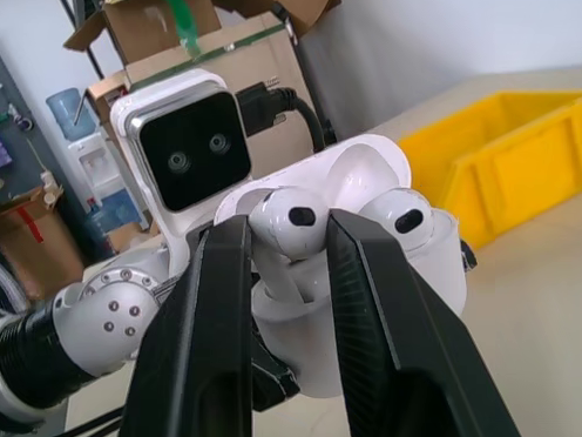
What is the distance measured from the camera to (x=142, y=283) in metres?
0.250

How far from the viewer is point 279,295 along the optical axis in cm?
10.6

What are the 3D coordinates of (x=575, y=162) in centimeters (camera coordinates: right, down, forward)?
(23.3, -4.6, 38.8)

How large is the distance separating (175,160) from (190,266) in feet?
0.363

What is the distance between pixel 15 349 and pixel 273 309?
0.196 m

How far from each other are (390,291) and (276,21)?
1.119m

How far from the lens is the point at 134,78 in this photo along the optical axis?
1000 mm

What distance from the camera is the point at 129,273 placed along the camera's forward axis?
0.244 m

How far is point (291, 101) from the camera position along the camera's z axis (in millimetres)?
205

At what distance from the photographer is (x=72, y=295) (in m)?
0.243

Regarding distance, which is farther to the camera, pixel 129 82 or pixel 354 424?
pixel 129 82

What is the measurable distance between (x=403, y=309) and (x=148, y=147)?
5.14 inches

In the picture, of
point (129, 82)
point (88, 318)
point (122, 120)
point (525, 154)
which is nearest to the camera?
point (122, 120)

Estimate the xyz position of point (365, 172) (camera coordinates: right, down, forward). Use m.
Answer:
(0.020, -0.012, 0.125)

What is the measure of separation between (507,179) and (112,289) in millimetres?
301

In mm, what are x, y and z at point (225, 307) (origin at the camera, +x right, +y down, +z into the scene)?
(-9, 13, 65)

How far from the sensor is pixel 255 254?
10.0 centimetres

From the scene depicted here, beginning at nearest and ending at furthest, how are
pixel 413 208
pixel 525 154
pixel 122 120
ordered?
pixel 413 208, pixel 122 120, pixel 525 154

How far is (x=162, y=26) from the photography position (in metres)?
1.033

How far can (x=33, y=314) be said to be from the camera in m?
0.246

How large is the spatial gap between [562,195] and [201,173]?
1.103 feet

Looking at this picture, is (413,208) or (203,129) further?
(203,129)

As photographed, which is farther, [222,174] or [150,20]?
[150,20]
